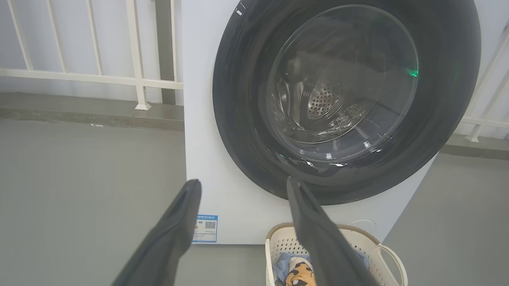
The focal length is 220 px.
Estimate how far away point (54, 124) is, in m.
1.183
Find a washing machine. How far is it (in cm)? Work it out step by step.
Location: (330, 69)
Opposite edges: (184, 115), (462, 115)
Apparent size = 462 - 184 = 278 px
Actual size: about 54.5 cm
Depth = focal length * actual size / apparent size = 220 * 54.5 / 278 = 43.1 cm
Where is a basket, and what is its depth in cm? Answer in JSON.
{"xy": [281, 242], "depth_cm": 58.8}
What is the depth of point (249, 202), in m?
0.557
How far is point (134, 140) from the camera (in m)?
1.137
